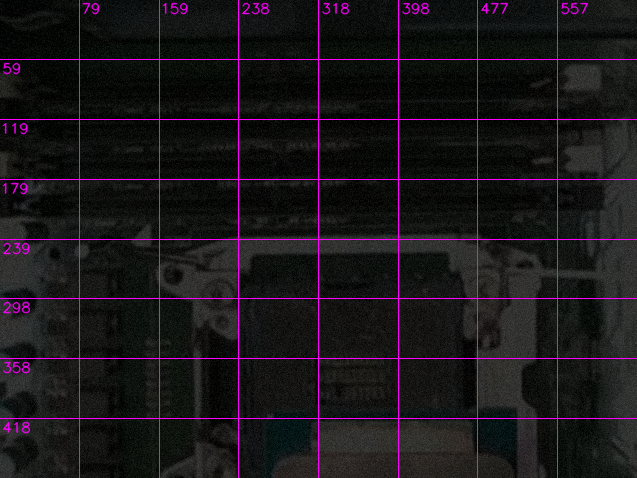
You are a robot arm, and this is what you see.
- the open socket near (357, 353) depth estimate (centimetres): 23
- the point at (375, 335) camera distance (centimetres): 23
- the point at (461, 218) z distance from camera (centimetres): 23
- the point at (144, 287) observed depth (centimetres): 23
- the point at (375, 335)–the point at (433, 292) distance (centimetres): 2
